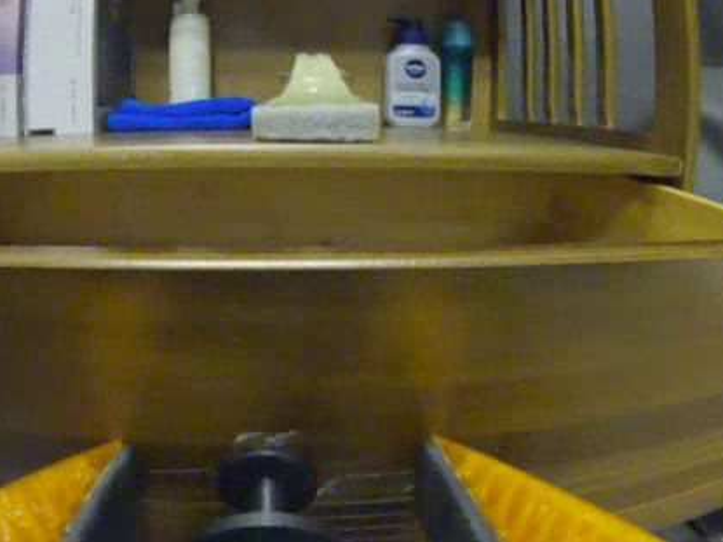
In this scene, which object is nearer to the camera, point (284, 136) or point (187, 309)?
point (187, 309)

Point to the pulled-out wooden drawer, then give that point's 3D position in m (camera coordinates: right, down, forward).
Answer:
[276,365], at (-0.020, 0.027, 0.137)

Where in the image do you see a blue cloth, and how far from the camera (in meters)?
(180, 110), 0.461 meters

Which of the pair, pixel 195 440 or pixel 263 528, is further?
pixel 195 440

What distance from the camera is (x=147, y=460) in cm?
14.2

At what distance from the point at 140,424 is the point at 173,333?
0.03 m

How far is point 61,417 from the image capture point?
5.27 inches

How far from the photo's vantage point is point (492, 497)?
0.12 m

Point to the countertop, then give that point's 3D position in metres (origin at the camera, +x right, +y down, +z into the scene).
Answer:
(276, 155), at (-0.043, -0.067, 0.283)

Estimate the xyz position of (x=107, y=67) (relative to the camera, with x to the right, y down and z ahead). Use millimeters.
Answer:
(-233, -218, 462)

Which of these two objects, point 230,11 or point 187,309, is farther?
point 230,11

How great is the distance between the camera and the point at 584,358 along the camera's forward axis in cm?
15.1

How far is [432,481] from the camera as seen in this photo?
0.449 feet

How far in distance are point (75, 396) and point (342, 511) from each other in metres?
0.09

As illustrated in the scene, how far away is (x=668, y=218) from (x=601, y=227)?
0.244 feet

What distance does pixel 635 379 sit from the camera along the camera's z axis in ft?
0.52

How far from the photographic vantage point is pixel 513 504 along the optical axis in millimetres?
115

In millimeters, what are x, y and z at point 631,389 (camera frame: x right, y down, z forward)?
(84, 42, 160)

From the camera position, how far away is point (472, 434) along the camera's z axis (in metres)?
0.15

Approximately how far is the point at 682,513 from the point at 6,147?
437mm
